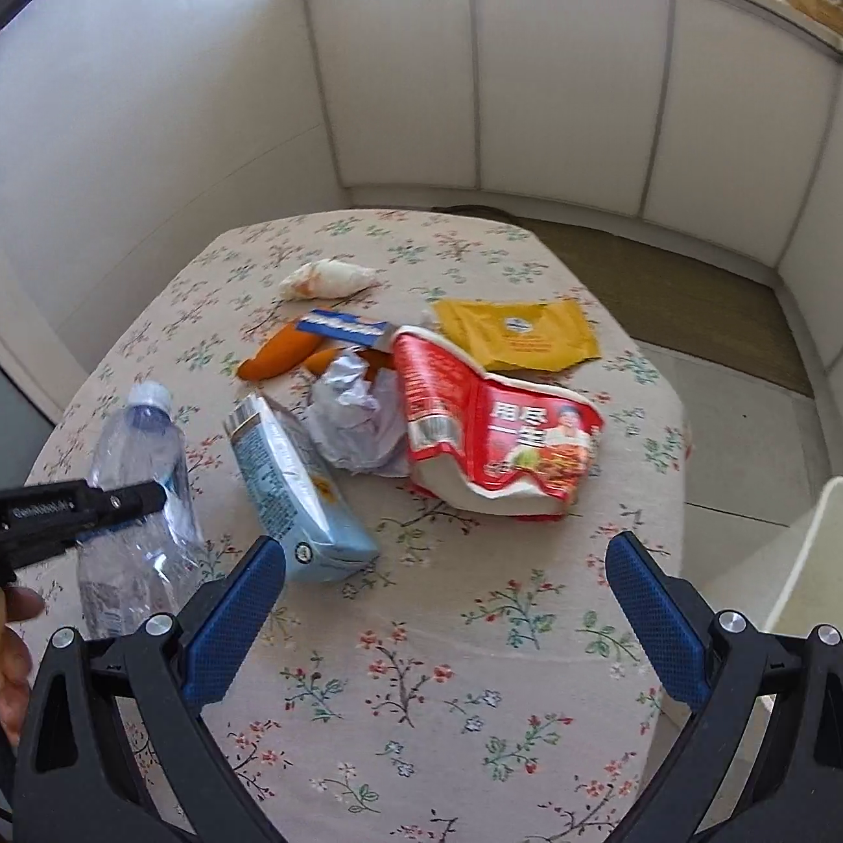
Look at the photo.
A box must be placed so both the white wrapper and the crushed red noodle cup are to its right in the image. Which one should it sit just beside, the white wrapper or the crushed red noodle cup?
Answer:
the white wrapper
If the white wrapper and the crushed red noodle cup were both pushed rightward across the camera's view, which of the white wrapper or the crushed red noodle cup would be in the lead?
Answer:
the crushed red noodle cup
